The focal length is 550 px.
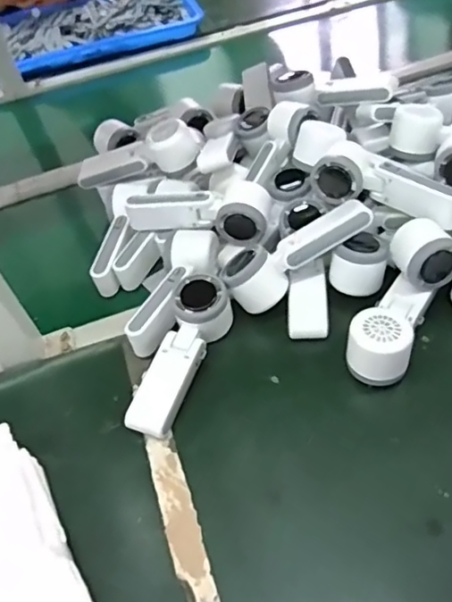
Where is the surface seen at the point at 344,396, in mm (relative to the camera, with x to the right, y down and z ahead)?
(114, 91, 523)

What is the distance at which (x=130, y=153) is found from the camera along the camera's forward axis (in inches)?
28.69

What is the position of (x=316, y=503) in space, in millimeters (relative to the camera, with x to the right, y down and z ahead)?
(77, 170, 463)

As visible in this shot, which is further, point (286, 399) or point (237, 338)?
point (237, 338)

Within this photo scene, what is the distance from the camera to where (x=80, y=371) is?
0.58 m

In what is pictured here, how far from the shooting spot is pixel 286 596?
0.43 meters

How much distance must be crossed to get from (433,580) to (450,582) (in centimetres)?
1.2

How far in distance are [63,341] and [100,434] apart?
13.5cm

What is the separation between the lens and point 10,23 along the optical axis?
1266 mm

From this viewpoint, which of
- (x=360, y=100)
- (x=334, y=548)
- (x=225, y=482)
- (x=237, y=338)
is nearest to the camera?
(x=334, y=548)

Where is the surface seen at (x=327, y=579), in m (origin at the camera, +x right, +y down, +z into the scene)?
(0.079, 0.216, 0.429)

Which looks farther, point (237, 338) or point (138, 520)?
point (237, 338)

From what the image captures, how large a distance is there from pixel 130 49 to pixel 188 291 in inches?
29.37

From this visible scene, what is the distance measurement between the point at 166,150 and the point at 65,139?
2.326ft

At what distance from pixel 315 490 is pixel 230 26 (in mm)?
1013

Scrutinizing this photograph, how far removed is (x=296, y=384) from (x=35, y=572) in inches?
10.62

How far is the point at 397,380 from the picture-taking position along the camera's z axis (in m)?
0.51

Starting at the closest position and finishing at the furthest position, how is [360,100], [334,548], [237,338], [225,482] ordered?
[334,548]
[225,482]
[237,338]
[360,100]

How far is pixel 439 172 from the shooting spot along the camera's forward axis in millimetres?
587

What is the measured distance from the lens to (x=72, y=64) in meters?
1.11

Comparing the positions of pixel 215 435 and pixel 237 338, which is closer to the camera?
pixel 215 435

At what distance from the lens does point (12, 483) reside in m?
0.49

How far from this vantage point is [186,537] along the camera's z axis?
0.46 metres
